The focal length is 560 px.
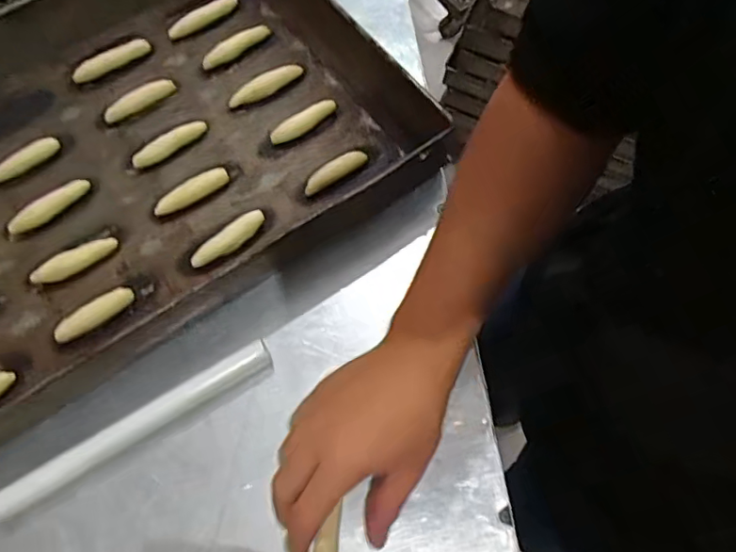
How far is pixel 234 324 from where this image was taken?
45.1 cm

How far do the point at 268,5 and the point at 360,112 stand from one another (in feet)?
0.537

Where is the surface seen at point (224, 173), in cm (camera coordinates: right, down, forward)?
(-12.8, -9.1, 49.7)

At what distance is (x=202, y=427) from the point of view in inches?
16.17

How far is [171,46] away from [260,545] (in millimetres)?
482

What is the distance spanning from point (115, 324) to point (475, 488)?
1.002 feet

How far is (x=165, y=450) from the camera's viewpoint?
1.332 ft

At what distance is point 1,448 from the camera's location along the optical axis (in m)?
0.413

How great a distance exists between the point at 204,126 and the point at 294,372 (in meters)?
0.253

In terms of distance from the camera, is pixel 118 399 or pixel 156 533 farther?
pixel 118 399

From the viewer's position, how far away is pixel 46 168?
1.670 feet

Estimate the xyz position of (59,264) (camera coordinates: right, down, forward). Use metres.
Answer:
(-0.256, -0.010, 0.461)

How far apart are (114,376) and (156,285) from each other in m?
0.079

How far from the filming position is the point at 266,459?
0.405 meters

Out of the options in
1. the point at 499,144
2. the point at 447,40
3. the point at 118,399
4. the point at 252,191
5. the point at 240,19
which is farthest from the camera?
the point at 447,40

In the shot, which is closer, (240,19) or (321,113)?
(321,113)

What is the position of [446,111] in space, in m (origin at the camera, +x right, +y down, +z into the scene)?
(0.064, -0.134, 0.453)

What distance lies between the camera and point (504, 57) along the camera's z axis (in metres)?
1.149

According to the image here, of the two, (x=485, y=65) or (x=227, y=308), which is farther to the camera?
(x=485, y=65)

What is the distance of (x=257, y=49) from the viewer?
22.25 inches

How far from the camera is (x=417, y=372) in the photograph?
1.079ft

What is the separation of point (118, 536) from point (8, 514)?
2.94 inches

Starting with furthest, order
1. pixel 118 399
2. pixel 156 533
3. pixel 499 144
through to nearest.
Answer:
1. pixel 118 399
2. pixel 156 533
3. pixel 499 144
